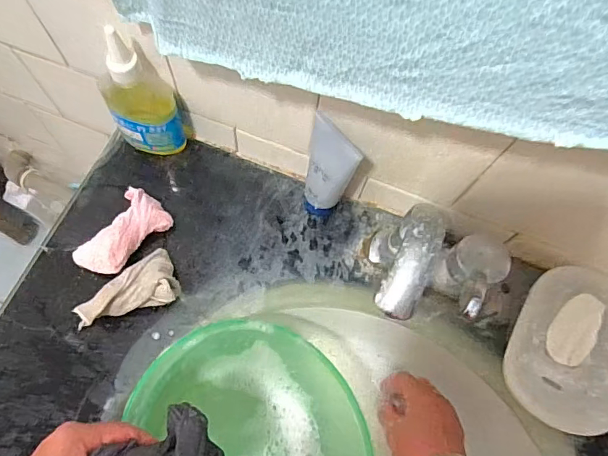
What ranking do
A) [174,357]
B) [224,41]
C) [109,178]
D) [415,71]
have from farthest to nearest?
[109,178] → [174,357] → [224,41] → [415,71]

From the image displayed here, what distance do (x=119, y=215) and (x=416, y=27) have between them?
346 mm

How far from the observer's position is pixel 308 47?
293 mm

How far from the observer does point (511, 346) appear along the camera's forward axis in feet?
1.475

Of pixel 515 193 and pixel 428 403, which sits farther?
pixel 428 403

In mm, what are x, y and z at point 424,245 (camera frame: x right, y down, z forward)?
(86, 12, 343)

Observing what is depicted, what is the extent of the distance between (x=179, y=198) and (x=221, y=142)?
84mm

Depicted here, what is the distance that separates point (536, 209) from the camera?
1.422 feet

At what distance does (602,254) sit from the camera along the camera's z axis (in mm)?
449

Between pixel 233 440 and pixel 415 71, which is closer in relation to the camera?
pixel 415 71

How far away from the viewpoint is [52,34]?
1.515 ft

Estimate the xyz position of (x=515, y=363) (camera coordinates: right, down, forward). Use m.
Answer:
(0.193, 0.125, 0.447)

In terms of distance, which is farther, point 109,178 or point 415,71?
point 109,178

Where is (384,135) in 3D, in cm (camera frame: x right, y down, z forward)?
(6.8, -8.1, 40.9)

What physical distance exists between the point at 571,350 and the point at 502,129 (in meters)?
0.275

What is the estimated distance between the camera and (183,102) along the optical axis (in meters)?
0.486

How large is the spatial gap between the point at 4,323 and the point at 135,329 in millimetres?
139

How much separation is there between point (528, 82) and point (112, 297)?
0.381 meters

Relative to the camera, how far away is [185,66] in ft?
1.396

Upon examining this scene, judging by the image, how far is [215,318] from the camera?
0.459 m

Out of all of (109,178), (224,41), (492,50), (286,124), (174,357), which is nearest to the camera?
(492,50)

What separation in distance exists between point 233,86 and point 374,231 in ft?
0.709

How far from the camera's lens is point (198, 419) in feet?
1.192
